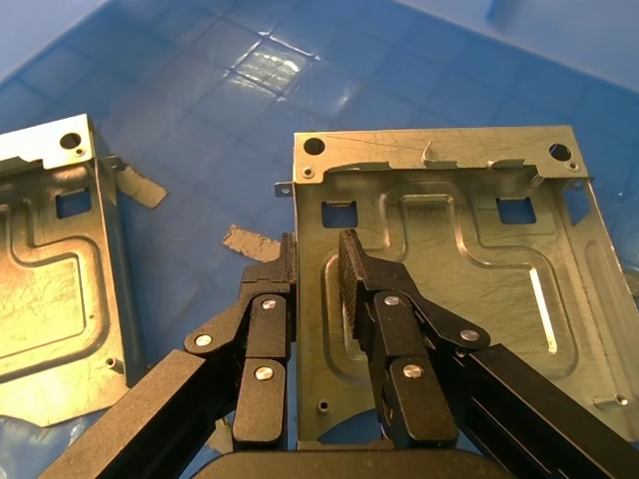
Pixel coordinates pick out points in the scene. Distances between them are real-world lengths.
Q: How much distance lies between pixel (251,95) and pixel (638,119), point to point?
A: 24.3 centimetres
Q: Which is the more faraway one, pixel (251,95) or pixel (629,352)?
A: pixel (251,95)
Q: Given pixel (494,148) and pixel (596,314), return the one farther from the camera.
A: pixel (494,148)
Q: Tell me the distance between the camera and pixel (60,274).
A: 20.1 centimetres
